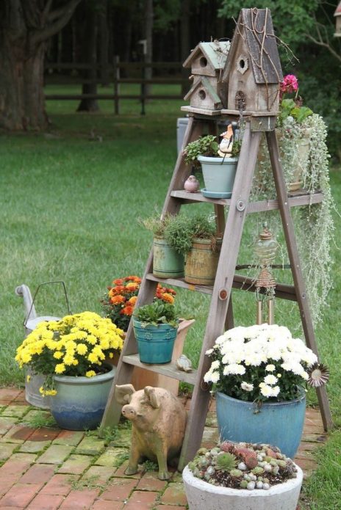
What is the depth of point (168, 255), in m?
9.020
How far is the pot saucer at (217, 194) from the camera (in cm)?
848.5
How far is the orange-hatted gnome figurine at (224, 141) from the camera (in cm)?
850.0
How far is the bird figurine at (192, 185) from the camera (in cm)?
890.5
